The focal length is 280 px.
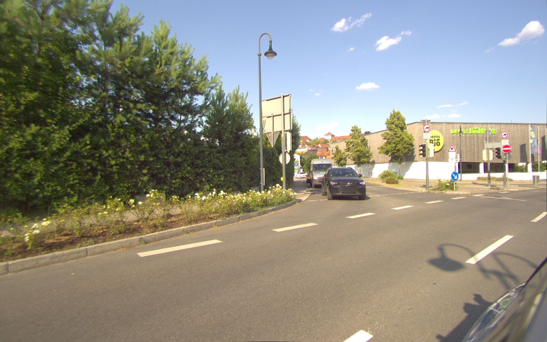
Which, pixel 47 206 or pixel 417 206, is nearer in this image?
pixel 47 206

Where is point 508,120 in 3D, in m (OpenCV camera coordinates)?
(36.65, -6.97, 43.34)

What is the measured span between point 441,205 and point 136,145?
11.8 metres

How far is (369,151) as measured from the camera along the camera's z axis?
54.1 meters

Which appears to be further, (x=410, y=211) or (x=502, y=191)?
(x=502, y=191)

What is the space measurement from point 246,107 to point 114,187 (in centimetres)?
812

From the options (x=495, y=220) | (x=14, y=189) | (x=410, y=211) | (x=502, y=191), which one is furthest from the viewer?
(x=502, y=191)

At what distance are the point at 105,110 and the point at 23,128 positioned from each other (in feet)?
6.37

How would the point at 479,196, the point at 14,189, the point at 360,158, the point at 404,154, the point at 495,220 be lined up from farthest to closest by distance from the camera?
the point at 360,158 → the point at 404,154 → the point at 479,196 → the point at 495,220 → the point at 14,189

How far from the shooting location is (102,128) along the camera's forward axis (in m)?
8.34

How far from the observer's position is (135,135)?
9.25 metres

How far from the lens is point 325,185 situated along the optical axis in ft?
52.2

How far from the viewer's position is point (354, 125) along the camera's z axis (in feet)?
172

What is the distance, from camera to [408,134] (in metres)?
39.1

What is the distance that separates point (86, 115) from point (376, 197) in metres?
13.0

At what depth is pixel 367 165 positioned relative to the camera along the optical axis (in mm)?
55399

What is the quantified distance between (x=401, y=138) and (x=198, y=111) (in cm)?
3619

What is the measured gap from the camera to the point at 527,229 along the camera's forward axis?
23.3 feet

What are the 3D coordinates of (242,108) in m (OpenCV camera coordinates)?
(-1.33, -2.82, 13.90)

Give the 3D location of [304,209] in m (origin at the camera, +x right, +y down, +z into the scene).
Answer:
(1.26, 1.49, 10.36)

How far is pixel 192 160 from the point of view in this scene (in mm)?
11179

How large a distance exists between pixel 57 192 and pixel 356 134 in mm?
49049

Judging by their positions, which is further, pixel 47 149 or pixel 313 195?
pixel 313 195
